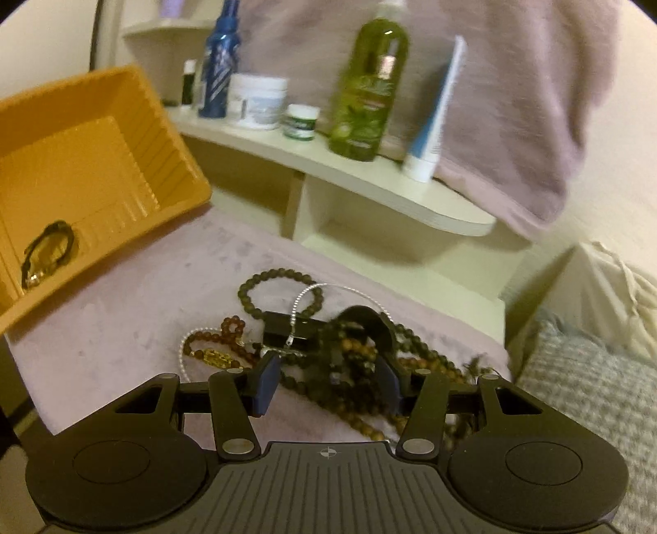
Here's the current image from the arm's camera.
Query: Which one is closer up, the point at x=451, y=185 or the point at x=198, y=369?
A. the point at x=451, y=185
B. the point at x=198, y=369
Result: B.
Query: Which one is closer up, the point at x=167, y=338 or the point at x=379, y=223?
A. the point at x=167, y=338
B. the point at x=379, y=223
Result: A.
Query: Estimate how far from the lens the point at x=117, y=68 is.
A. 397 millimetres
B. 120 millimetres
C. 218 millimetres
Result: C.
Query: Looking at this photo, what's the depth of the point at x=496, y=353?
A. 159 millimetres
B. 381 millimetres
C. 246 millimetres
Result: C.
Query: Any idea how far the point at x=451, y=185 is from the point at x=379, y=223?
A. 102 millimetres
B. 27 millimetres
C. 52 millimetres
Result: A.
Query: How far is the point at x=564, y=287 from where the picture was taken?
A. 373 millimetres
B. 261 millimetres
Result: B.
